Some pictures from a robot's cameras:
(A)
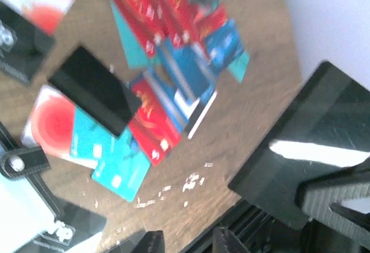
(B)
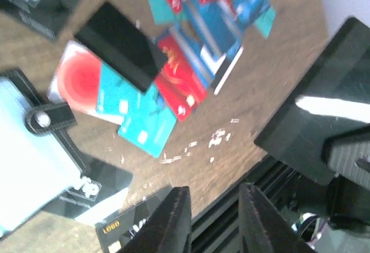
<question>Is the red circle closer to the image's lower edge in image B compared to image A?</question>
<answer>No</answer>
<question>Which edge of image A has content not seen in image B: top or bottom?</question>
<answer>Top</answer>
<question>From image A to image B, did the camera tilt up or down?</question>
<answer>Down</answer>
